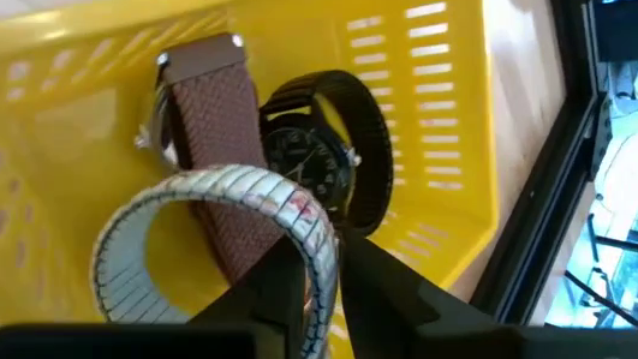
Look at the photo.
If the gripper's fingertips can go 11 cm, is the yellow plastic basket seen at column 27, row 94 close enough to reach in a straight line? True or false?
true
The yellow plastic basket seen at column 27, row 94 stays put; if you carried the black round wristwatch there, would you move it right or left across the image?
left
To drag the yellow plastic basket seen at column 27, row 94 across to the black round wristwatch, does it go up or down in the image?
down
